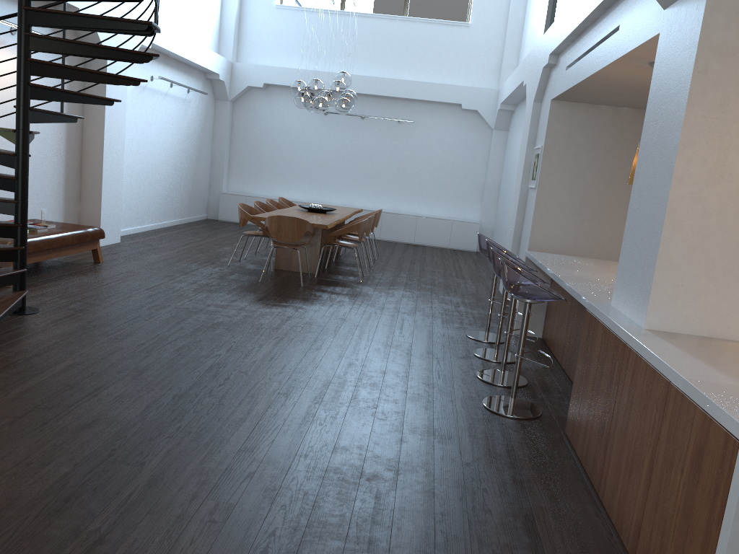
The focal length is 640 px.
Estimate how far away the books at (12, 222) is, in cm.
712.1
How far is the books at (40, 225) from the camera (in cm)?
707.4
